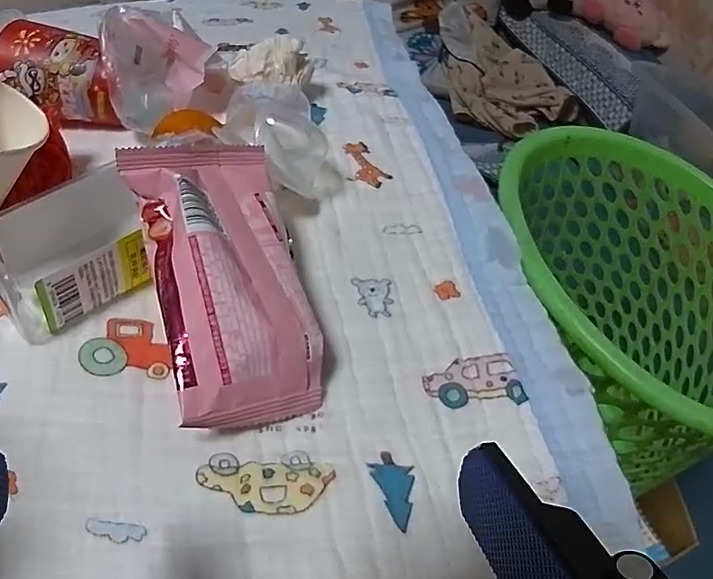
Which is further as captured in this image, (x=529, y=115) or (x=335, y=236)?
(x=529, y=115)

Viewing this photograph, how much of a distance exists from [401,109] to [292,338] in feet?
0.87

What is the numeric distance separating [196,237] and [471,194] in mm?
189

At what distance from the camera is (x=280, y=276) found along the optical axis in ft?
0.73

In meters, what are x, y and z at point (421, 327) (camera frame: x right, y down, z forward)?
(0.031, 0.017, 0.260)

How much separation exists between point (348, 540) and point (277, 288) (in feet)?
0.33

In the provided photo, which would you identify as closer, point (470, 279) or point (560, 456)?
point (560, 456)

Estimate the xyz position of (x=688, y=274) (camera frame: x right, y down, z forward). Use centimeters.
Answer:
(29.8, -1.3, 43.5)

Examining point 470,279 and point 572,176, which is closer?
point 470,279

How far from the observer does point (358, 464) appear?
20.7 centimetres

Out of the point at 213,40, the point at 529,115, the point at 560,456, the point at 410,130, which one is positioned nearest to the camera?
the point at 560,456

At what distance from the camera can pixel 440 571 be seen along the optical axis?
7.09 inches

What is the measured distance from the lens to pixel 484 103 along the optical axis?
1.07m

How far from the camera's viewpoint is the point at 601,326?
1.687 feet

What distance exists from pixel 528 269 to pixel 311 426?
0.14m

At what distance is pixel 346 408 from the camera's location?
22.4cm

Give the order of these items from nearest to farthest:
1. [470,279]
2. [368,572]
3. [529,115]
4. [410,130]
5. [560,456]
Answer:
[368,572] < [560,456] < [470,279] < [410,130] < [529,115]

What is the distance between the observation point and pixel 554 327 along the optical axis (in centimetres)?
26.9

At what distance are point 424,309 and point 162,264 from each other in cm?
12.5

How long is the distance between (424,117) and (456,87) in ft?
2.48

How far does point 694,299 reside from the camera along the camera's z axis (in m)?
0.43

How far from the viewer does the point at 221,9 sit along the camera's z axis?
57.7 cm

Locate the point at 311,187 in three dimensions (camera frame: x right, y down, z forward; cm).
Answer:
(-2.5, -5.9, 32.0)
